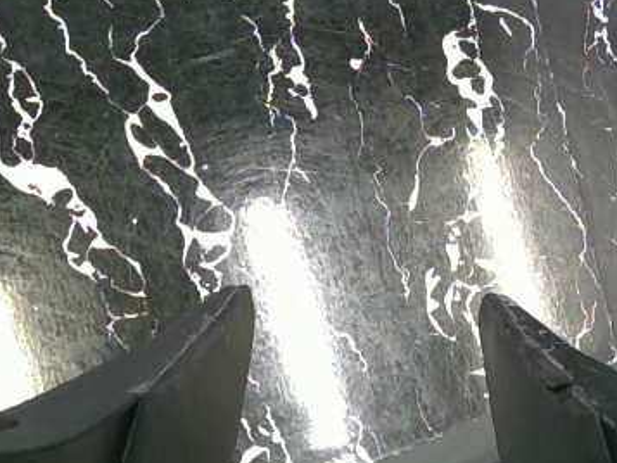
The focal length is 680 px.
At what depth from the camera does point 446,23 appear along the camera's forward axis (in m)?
0.351

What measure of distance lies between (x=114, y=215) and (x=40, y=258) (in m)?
0.036

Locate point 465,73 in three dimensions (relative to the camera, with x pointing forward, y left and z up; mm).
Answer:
(353, -84, 85)

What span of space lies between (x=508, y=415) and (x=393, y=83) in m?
0.249

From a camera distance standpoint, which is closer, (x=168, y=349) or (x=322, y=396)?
(x=168, y=349)

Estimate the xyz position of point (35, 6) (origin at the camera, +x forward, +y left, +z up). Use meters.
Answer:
(0.303, 0.119, 0.099)

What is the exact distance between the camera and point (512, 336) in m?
0.116

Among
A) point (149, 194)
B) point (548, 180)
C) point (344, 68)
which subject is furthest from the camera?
point (548, 180)

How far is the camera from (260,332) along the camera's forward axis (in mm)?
326

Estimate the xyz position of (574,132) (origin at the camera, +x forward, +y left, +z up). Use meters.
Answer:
(0.370, -0.152, 0.057)

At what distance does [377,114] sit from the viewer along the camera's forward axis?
1.118 feet

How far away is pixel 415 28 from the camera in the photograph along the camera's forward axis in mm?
346

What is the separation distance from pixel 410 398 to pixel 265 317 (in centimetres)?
8.7

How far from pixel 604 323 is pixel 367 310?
14.5 centimetres

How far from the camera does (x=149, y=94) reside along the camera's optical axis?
314mm

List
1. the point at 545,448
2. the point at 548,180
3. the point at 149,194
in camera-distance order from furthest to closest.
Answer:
the point at 548,180 → the point at 149,194 → the point at 545,448

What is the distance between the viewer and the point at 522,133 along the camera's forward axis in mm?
361

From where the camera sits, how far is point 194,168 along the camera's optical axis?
319 millimetres

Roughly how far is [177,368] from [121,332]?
22.4 centimetres

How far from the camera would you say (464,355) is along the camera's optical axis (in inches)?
13.84

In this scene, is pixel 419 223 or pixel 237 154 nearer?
pixel 237 154

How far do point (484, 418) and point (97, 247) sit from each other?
21.4 cm

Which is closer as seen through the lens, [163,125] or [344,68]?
[163,125]
